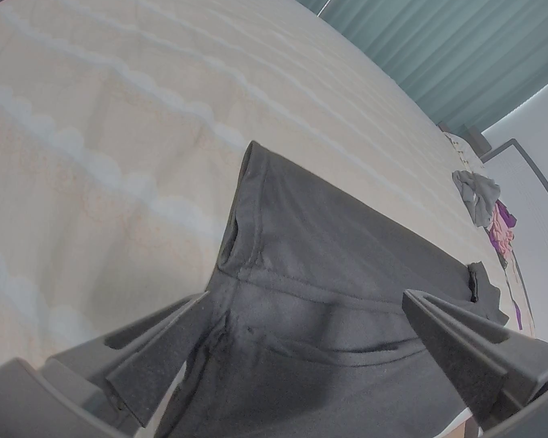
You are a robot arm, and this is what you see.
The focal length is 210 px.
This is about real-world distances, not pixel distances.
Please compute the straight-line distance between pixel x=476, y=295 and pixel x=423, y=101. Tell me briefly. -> Straight line: 173 cm.
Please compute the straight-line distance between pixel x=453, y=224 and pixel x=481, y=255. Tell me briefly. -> Straight line: 19 cm.
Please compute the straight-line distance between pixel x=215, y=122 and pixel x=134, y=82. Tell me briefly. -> Straight line: 8 cm.
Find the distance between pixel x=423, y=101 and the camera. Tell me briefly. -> That's 126 cm.
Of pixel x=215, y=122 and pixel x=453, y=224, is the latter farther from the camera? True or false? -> True
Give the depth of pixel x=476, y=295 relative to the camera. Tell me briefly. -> It's about 24 cm away.
